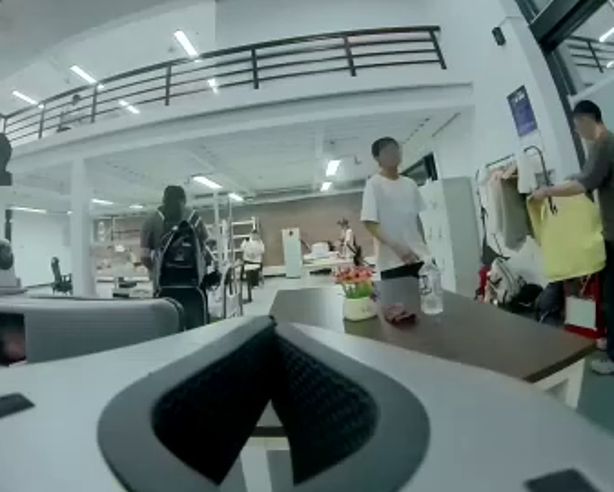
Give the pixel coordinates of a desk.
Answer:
[487, 339]
